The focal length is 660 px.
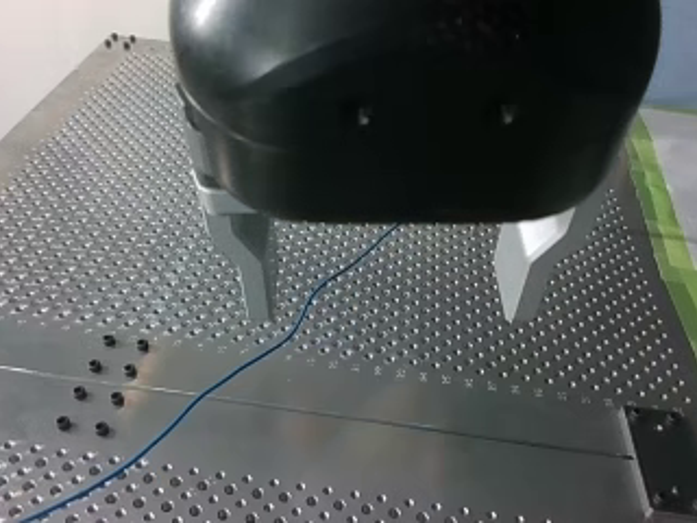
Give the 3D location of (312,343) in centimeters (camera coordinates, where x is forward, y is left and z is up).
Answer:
(59.7, 3.3, -7.4)

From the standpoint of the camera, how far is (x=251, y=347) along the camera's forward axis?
58.6 centimetres

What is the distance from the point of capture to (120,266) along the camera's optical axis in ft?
2.156

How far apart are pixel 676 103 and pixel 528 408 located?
80.2 cm

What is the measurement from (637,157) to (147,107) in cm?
67.9

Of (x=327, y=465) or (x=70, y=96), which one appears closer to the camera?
(x=327, y=465)

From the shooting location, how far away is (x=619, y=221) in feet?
2.610

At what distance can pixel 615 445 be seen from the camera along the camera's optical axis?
0.536 meters

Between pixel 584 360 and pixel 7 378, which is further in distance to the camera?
pixel 584 360

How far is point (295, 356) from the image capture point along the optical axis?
0.582 metres

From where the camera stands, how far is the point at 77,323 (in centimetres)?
59.1

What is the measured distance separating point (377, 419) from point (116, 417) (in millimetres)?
207

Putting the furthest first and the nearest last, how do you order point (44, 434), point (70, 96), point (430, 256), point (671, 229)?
1. point (70, 96)
2. point (671, 229)
3. point (430, 256)
4. point (44, 434)

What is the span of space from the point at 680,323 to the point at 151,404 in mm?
508

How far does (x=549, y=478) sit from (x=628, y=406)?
0.109 metres

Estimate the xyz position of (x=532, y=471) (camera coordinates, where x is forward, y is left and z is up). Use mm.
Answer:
(509, -142, -162)

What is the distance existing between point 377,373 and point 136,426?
0.204m

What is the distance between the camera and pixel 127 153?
823mm

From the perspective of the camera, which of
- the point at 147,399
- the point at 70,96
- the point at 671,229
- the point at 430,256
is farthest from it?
the point at 70,96

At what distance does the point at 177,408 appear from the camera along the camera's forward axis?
52.7cm

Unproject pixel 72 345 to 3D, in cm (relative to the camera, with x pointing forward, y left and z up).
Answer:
(57.0, 23.9, -7.3)

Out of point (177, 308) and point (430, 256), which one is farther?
point (430, 256)

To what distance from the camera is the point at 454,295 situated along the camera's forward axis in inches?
26.21
